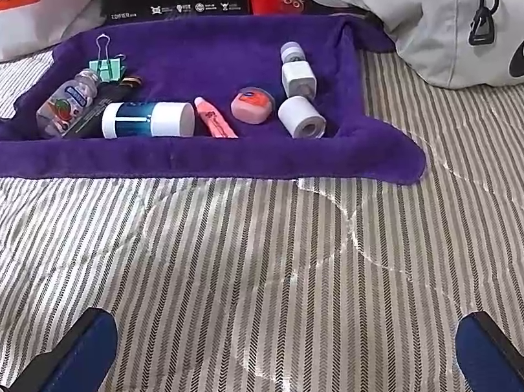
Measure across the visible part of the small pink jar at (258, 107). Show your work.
True span ≈ 3.6 cm
Opposite edges: (233, 99), (272, 112)
Span in the image = sqrt((272 - 233)^2 + (112 - 99)^2) = 41 px
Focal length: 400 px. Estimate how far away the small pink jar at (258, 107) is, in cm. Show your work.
Distance = focal length * true span / span in the image = 400 * 3.6 / 41 = 35.1 cm
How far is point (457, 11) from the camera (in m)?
0.31
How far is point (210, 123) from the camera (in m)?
0.33
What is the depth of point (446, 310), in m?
0.23
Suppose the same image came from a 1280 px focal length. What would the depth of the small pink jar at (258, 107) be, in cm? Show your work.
Distance = focal length * true span / span in the image = 1280 * 3.6 / 41 = 112.4 cm
